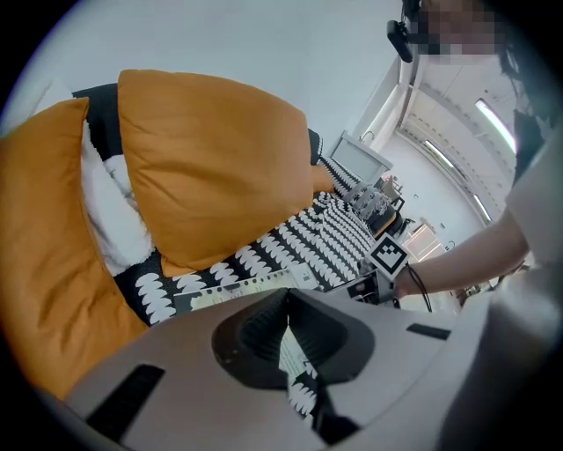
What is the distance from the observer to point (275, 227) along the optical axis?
14.40 inches

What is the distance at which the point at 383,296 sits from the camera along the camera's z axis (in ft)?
0.559

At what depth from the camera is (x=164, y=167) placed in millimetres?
151

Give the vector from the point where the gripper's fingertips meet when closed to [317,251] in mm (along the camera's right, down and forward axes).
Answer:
(88, 23, 257)

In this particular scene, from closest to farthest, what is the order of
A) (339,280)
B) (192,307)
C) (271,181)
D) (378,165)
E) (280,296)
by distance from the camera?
(280,296) → (192,307) → (271,181) → (339,280) → (378,165)

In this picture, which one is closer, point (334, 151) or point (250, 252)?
point (250, 252)

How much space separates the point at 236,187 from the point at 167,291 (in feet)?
0.721

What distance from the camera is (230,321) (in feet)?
0.199

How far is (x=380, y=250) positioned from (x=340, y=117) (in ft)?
3.429

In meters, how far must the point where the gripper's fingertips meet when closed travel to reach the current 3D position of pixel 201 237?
0.182

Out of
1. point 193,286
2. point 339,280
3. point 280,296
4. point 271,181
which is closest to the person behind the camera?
point 280,296

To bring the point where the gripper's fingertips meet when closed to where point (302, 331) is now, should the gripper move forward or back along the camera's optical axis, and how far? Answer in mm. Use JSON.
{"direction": "back", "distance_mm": 22}

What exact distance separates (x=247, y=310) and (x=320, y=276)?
0.916 feet

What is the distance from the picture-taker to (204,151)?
18.2cm

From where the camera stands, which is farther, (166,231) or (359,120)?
(359,120)

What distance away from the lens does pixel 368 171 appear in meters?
0.977

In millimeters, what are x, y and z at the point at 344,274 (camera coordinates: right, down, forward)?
(178, 145, 355)

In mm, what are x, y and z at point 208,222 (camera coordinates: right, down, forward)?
(-129, -4, 209)

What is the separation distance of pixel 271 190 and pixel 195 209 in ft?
0.513

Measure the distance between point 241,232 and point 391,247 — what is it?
0.949ft

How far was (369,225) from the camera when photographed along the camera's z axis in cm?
67.8

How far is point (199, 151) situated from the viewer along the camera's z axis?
0.177 m

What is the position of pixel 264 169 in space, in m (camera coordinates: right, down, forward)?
(-0.040, -0.116, 0.265)

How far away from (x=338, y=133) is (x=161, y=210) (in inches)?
48.67

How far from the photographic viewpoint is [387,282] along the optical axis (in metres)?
0.177

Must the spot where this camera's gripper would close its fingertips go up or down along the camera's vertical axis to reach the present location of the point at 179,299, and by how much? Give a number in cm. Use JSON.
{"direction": "down", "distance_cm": 6.7}

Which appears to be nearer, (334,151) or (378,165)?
(378,165)
